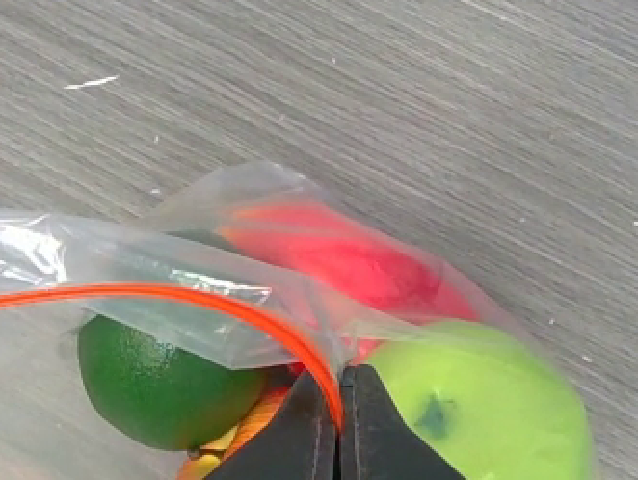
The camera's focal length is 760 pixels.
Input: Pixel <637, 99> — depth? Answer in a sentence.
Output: Pixel <637, 99> lies at roughly 13.3 in from the camera.
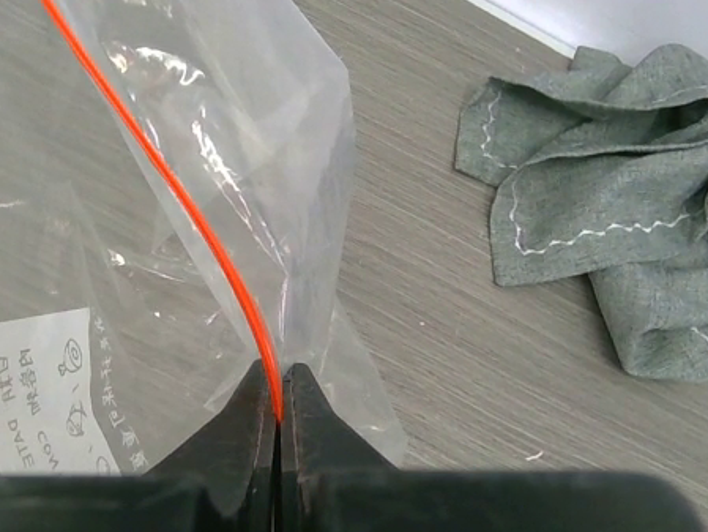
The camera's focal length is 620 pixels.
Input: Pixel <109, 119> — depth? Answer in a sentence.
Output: Pixel <109, 119> lies at roughly 14.8 in from the camera.
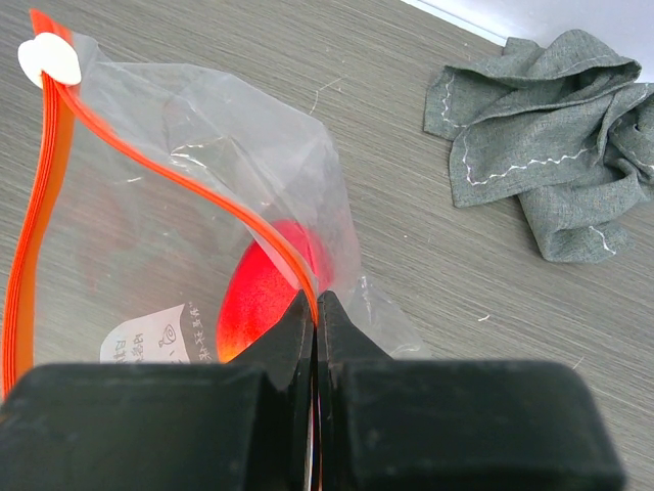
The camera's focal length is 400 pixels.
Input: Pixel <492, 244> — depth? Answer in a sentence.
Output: Pixel <492, 244> lies at roughly 15.1 in from the camera.
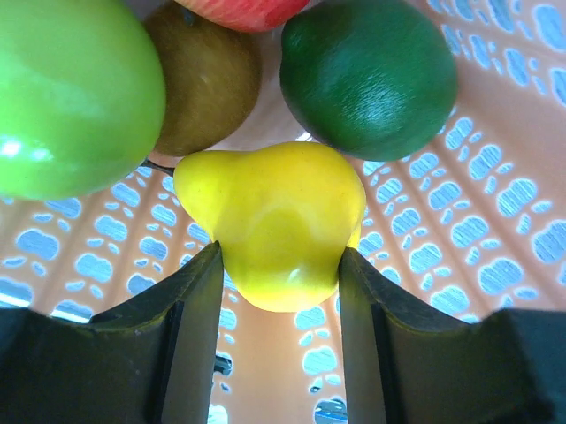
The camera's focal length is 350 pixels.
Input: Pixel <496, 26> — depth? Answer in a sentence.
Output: Pixel <496, 26> lies at roughly 4.8 in from the camera.
